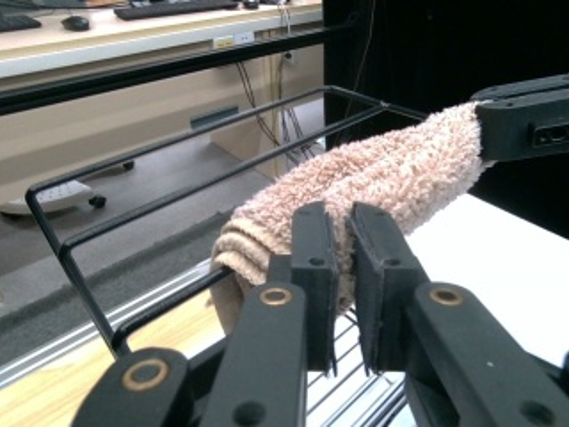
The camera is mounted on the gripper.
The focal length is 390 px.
camera range to the towel at (x=384, y=168) ... 12.6 cm
the surface at (x=457, y=173) depth estimate ... 14.2 cm
depth reading for the surface at (x=221, y=32) ... 130.3 cm
depth to the surface at (x=566, y=187) ... 107.8 cm
estimated depth of the surface at (x=416, y=395) ... 6.7 cm
measured depth of the surface at (x=207, y=18) ... 130.4 cm
3D dist the surface at (x=415, y=200) to the towel at (x=384, y=168) ... 1.4 cm
distance from camera to the surface at (x=105, y=306) ... 124.8 cm
